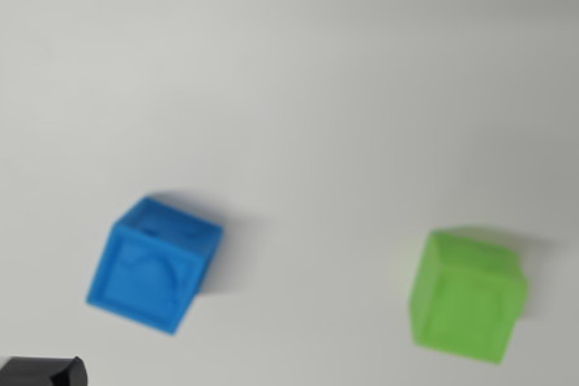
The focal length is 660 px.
Operator: What's the 3D distance the blue cube at (155, 265) to the green cube at (467, 294)? (in mm)
Robot: 180 millimeters.
Operator: I'm wondering whether the blue cube at (155, 265) is less wide than 30 millimeters.
Robot: No.
Operator: distance camera the green cube at (467, 294)
(in mm)
Robot: 385 millimeters.
